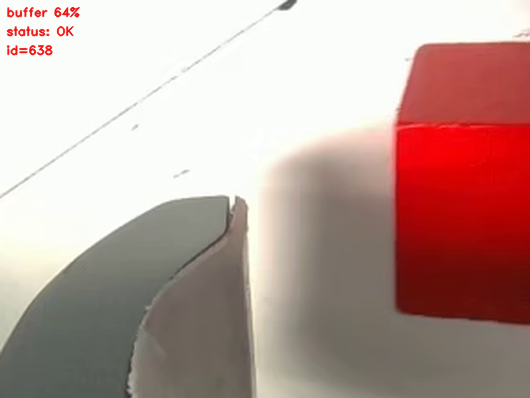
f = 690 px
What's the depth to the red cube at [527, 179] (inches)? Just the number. 4.1
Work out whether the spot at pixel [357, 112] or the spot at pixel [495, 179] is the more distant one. spot at pixel [357, 112]
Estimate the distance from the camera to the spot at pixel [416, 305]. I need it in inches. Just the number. 4.7
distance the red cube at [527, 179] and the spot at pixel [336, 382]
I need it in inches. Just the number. 4.5
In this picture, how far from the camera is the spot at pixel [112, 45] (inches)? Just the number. 6.6
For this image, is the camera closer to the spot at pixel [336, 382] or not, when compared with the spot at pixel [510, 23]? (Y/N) N
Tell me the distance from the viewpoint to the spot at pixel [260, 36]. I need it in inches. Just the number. 6.2
